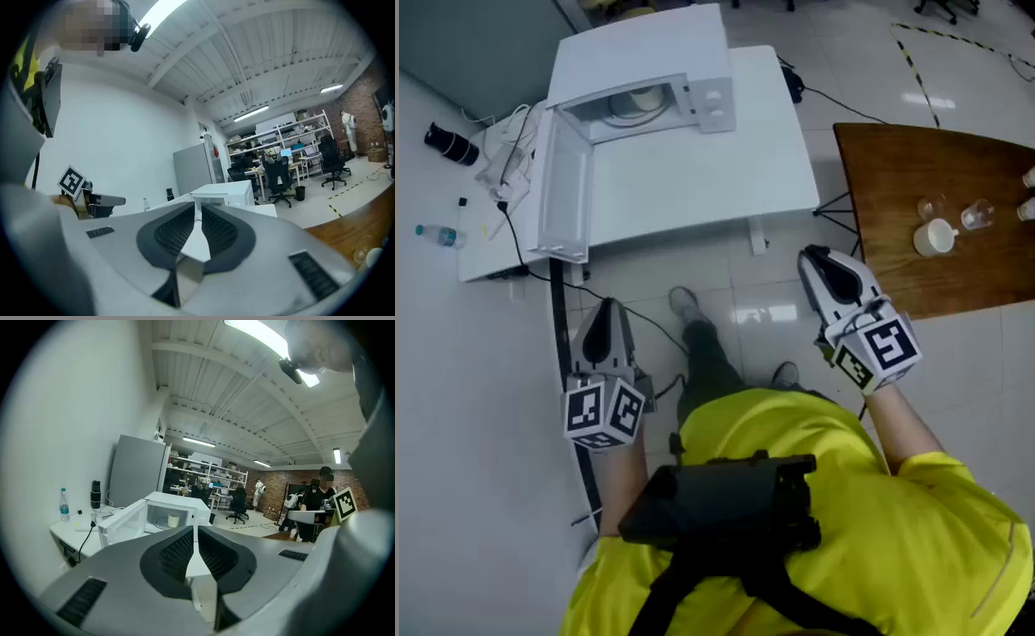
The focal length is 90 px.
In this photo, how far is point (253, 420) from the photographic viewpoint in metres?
1.918

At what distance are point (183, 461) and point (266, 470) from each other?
4.450 meters

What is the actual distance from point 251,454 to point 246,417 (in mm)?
2680

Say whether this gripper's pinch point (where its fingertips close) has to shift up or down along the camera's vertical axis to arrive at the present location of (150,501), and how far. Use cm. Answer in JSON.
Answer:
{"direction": "down", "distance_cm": 9.6}

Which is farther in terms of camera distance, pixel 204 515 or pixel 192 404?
pixel 192 404

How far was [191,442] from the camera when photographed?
3.997 meters

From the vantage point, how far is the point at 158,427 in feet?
5.167

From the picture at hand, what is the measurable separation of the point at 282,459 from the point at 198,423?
408.7cm

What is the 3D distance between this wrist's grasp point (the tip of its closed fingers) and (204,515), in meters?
0.512

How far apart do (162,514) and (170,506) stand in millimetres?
298

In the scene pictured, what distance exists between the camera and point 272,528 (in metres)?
2.574

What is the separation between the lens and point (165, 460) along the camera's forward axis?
0.918 m

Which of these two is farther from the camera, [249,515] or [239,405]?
[249,515]

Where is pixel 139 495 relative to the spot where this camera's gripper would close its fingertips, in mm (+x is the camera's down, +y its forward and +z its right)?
(114, 739, -592)

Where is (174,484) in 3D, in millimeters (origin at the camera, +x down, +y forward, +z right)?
(187, 3134, -794)

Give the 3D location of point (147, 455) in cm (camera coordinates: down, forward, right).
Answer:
(-23.1, 85.7, -49.8)

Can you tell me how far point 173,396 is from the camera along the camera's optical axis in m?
1.680

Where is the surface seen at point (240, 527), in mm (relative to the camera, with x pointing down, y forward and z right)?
(1522, 2527, 1340)

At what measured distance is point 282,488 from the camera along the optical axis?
3560 millimetres

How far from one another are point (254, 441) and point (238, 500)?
202.3 cm

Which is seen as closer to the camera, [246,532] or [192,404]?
[192,404]

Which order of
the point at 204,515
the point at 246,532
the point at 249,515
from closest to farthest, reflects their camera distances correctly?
the point at 204,515
the point at 246,532
the point at 249,515

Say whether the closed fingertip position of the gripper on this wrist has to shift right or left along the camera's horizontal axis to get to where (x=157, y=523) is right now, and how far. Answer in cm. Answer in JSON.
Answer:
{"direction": "left", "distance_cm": 31.7}

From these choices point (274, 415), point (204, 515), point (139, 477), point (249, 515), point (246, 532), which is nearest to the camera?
point (204, 515)

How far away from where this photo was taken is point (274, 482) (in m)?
4.048

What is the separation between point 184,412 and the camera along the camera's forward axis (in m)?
2.048

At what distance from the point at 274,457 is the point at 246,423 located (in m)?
2.717
